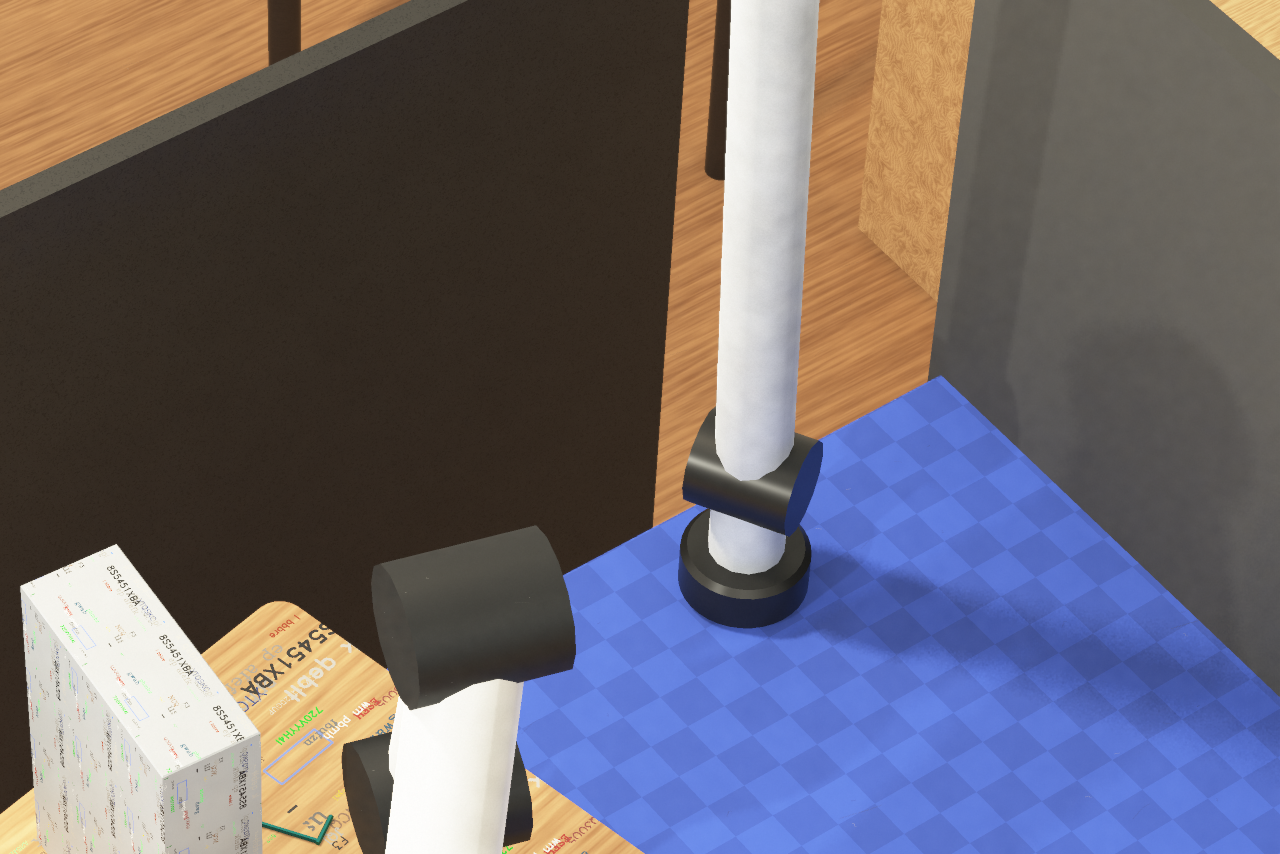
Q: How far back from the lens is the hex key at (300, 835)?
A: 9.8ft
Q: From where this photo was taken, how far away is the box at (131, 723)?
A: 9.0ft
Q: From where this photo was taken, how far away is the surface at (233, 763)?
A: 9.1ft
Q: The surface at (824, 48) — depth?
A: 14.9ft
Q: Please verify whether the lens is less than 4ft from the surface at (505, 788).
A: no
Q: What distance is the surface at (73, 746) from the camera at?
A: 9.4ft
